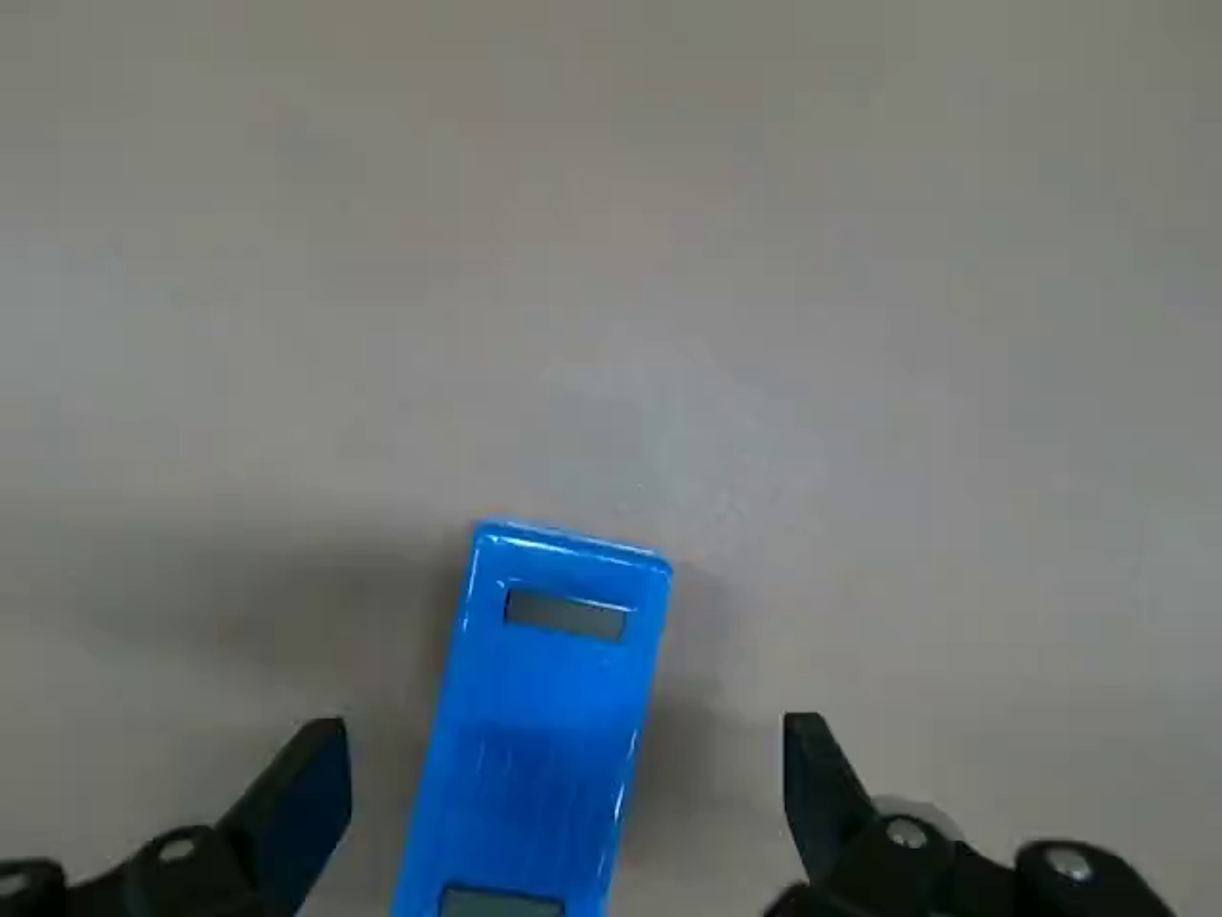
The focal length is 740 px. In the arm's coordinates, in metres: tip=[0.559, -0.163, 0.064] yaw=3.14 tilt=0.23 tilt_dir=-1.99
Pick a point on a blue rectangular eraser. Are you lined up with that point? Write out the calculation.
Blue rectangular eraser: at (545, 717)
Going straight down, the gripper lands at: (569, 692)
Error right in the picture ≈ -0.006 m
Error up in the picture ≈ -0.006 m
Picture right, in the arm's axes = (cos(yaw), sin(yaw)) = (cos(3.14), sin(3.14)) = (-1.000, 0.002)
Picture up, in the arm's axes = (-sin(yaw), cos(yaw)) = (-0.002, -1.000)
Move = error right * picture right + error up * picture up = -0.006 * (-1.000, 0.002) + (-0.006) * (-0.002, -1.000) = (0.006, 0.006) m
Target = tip + move = (0.559, -0.163) + (0.006, 0.006) = (0.565, -0.157) m
Length of the move = sqrt(0.006^2 + 0.006^2) = 0.008 m
Lined up (within 0.02 m)? 0.008 < 0.02, so yes
